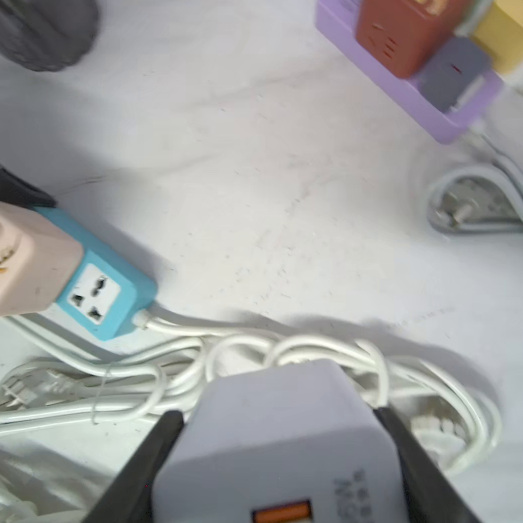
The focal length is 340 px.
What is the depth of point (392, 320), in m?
0.268
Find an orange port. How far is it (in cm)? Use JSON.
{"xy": [293, 513], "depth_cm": 6.5}
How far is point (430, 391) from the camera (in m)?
0.250
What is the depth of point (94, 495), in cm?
27.7
